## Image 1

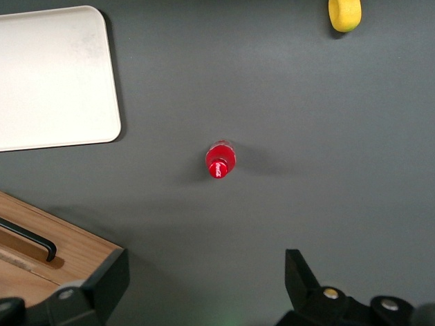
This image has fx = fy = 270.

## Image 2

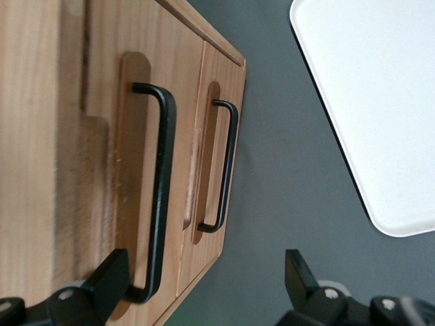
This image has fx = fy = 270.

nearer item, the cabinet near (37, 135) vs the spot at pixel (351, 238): the cabinet near (37, 135)
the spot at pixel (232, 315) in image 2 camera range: 50.1 centimetres
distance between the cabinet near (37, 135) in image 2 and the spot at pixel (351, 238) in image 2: 42.6 centimetres
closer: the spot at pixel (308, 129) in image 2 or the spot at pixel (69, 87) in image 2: the spot at pixel (69, 87) in image 2
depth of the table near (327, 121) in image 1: 55.2 centimetres
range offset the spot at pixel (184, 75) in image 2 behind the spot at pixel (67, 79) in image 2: 11.3 centimetres
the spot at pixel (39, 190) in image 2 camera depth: 14.9 centimetres
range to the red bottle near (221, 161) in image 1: 39.9 centimetres
